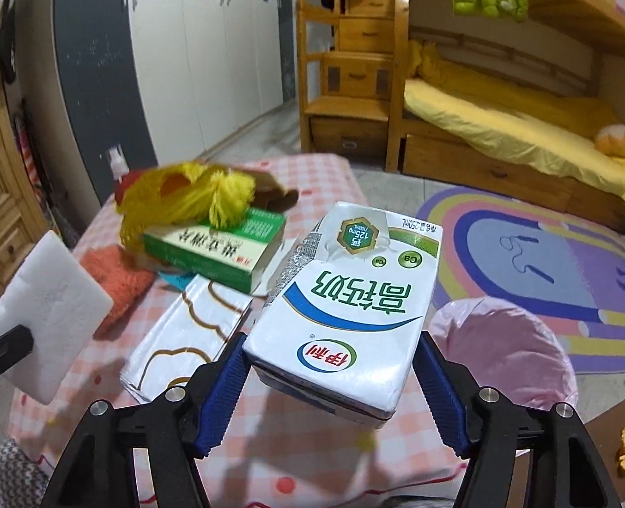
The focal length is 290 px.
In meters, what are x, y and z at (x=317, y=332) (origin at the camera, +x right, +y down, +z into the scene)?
(0.002, 0.030, 0.107)

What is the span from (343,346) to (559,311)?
97.9cm

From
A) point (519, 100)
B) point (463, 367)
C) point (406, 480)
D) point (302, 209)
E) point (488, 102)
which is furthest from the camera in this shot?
point (519, 100)

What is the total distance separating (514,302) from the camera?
713 mm

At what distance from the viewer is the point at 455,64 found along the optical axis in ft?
5.71

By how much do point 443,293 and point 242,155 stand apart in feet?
4.50

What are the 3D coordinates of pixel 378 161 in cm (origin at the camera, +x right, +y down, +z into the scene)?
(34.4, -49.3, 143.0)

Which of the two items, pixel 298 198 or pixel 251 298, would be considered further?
pixel 298 198

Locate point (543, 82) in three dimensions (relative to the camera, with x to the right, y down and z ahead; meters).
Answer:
(2.036, -1.601, 1.578)

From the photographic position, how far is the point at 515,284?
2.500 feet

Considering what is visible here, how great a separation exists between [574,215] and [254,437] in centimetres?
171.8

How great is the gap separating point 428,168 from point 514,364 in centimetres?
105.2

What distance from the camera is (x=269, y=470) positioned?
0.464 ft

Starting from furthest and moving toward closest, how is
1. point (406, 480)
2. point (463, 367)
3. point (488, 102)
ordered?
point (488, 102) > point (406, 480) > point (463, 367)

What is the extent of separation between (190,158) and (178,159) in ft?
0.33

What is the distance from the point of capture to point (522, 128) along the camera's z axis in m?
0.98

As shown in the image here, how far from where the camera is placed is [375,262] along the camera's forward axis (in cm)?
13.7

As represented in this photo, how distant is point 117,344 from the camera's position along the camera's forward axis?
0.21 m

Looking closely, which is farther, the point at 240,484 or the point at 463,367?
the point at 240,484

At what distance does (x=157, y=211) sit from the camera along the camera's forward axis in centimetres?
26.0

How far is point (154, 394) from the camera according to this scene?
0.562 feet

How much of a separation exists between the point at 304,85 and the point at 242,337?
1366mm

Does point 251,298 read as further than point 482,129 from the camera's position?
No
